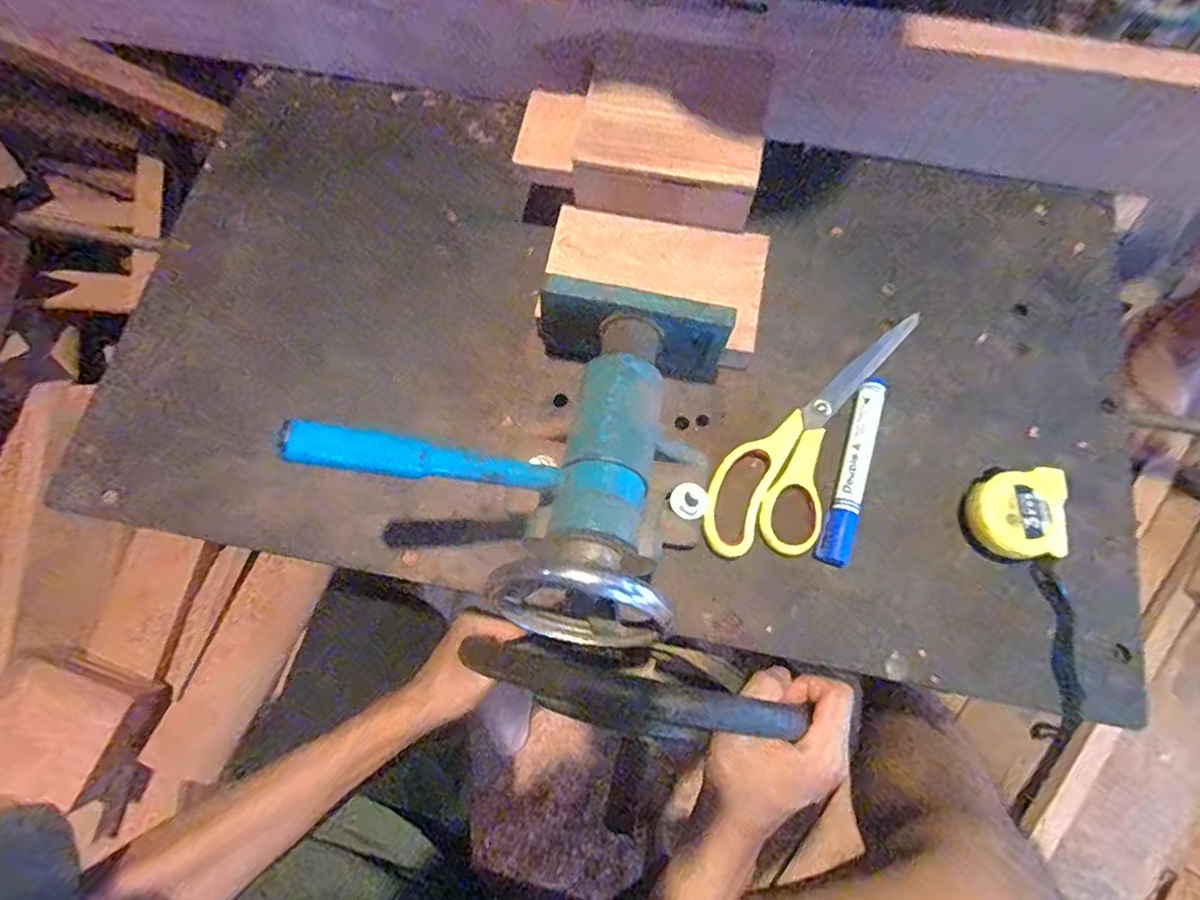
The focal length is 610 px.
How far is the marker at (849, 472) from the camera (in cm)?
43.1
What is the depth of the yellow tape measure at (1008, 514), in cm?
41.5
